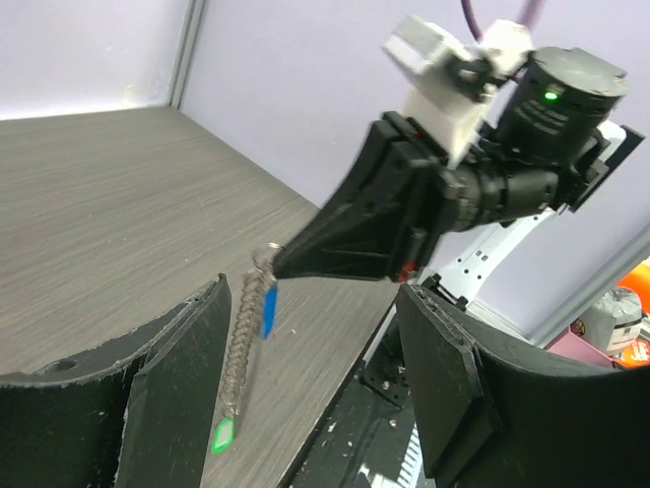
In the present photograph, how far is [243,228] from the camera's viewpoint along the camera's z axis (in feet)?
2.337

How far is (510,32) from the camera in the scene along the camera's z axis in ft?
0.646

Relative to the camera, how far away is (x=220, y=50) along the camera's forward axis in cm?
89.3

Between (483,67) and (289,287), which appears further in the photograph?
(289,287)

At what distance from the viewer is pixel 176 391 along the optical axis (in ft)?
0.302

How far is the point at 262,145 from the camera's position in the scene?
93.0cm

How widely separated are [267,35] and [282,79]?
94 millimetres

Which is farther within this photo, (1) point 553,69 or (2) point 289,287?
(2) point 289,287

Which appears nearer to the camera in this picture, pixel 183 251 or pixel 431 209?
pixel 431 209

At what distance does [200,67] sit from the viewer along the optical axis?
3.055 feet

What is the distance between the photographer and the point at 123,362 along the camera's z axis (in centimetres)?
7.7

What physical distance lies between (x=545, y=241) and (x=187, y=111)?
2.835ft

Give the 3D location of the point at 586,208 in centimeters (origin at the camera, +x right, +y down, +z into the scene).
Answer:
(47.1, -6.7, 71.3)

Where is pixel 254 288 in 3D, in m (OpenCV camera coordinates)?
(-0.049, 0.029, 0.275)

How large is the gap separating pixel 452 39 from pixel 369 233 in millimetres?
116

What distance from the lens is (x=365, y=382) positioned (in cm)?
55.0

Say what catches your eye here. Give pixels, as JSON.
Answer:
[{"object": "keyring", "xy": [245, 341]}]

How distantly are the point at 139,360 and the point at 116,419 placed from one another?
0.051ft
